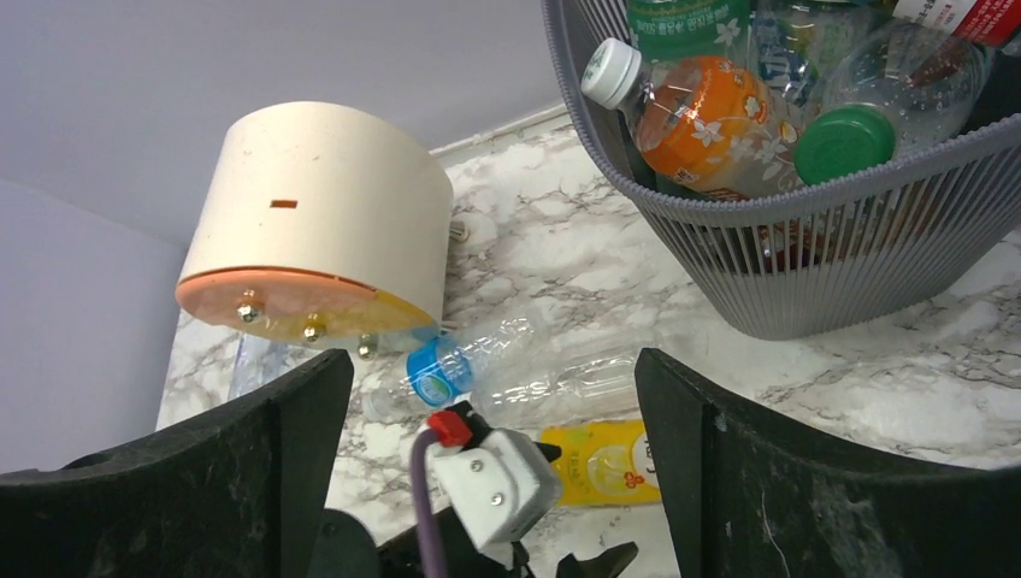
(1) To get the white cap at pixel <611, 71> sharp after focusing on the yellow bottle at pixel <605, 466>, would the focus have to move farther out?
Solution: no
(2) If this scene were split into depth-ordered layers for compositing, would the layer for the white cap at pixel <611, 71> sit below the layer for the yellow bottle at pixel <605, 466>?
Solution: no
